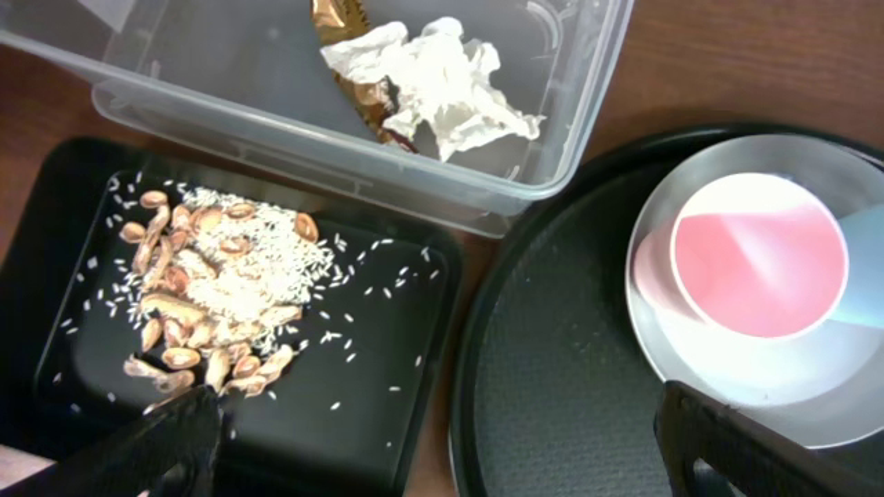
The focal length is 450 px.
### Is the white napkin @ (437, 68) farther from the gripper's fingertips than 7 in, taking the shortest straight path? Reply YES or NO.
YES

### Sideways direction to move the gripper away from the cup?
left

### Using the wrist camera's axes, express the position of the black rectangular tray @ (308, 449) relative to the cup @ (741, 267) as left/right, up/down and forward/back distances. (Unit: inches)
left 9.9 in / down 4.6 in / forward 1.2 in

